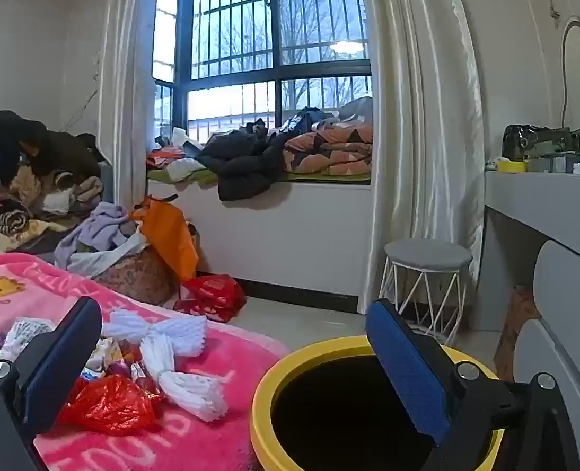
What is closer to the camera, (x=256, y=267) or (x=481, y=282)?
(x=481, y=282)

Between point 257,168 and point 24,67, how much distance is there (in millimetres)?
2119

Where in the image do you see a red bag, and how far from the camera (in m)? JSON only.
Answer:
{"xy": [210, 293], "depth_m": 1.554}

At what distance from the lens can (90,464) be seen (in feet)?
0.589

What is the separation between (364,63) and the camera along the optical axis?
1984 millimetres

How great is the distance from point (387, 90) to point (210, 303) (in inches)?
49.30

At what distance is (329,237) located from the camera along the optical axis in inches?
61.74

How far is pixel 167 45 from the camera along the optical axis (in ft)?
7.530

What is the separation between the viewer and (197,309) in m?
1.541

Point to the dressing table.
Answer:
(569,213)

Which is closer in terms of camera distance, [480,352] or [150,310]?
[150,310]

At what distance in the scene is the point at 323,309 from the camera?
1653 millimetres

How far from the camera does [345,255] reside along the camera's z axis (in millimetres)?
1556

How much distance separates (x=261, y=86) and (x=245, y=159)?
1026mm

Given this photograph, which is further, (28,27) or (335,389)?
(28,27)

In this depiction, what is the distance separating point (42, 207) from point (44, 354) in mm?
1849

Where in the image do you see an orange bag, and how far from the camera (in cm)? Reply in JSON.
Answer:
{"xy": [168, 234], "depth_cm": 155.5}

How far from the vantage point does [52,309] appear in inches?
16.39

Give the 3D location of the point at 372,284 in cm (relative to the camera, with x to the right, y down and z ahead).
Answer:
(33.4, 19.6, 127.3)

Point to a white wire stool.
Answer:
(428, 282)

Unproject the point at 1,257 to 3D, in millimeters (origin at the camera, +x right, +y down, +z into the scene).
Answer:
(-753, 78, 609)
